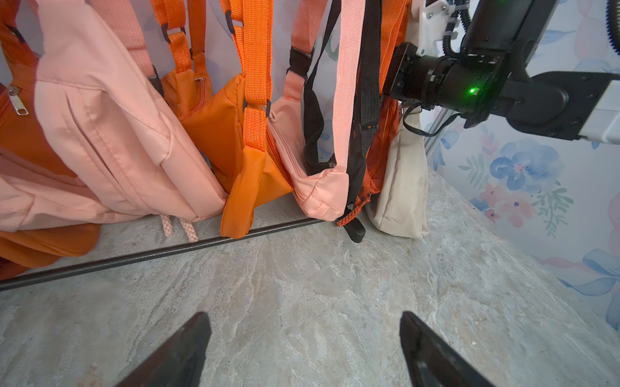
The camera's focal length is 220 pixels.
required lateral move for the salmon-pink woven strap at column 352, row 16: Right.
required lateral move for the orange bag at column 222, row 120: Left.
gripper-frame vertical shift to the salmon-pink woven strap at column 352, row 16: Up by 14.0 cm.
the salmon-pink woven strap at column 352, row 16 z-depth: 21.1 cm.
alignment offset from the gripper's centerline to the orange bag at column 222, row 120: Left by 8.8 cm and up by 5.2 cm.
